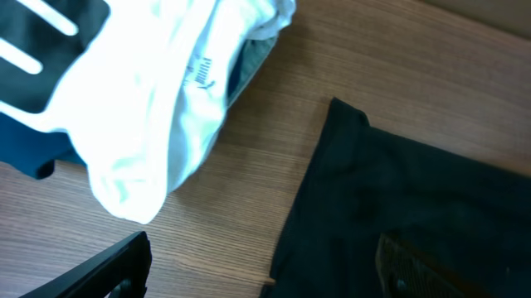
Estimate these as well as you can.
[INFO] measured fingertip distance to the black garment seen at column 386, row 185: 10.1 inches
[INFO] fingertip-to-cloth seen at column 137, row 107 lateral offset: Left by 3.0 inches
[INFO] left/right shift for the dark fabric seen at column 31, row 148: Left by 6.0 inches
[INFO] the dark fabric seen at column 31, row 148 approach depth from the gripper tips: 3.4 inches
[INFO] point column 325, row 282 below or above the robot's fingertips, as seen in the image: Below
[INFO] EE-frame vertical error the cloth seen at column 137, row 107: Up by 1.0 inches
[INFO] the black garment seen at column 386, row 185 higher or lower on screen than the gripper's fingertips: Higher
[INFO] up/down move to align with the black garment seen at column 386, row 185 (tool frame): Down by 4.0 inches
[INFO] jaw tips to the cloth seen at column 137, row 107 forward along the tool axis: 3.3 inches
